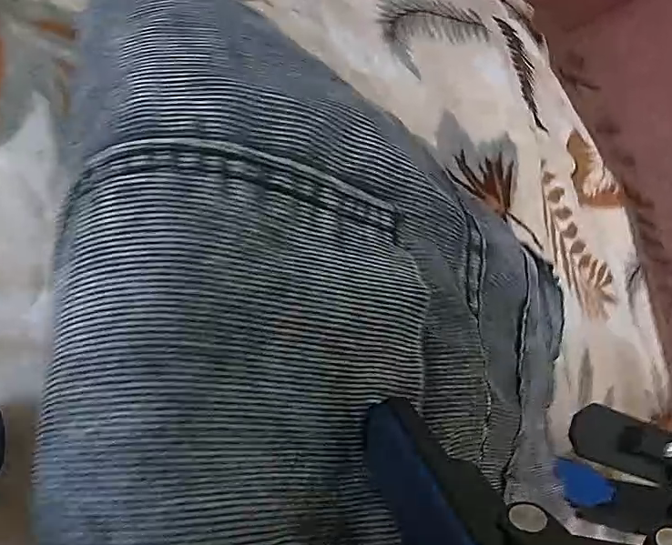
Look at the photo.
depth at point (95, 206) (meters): 0.10
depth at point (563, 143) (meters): 0.55
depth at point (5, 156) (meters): 0.13
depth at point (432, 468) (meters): 0.09
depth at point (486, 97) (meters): 0.41
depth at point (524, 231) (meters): 0.35
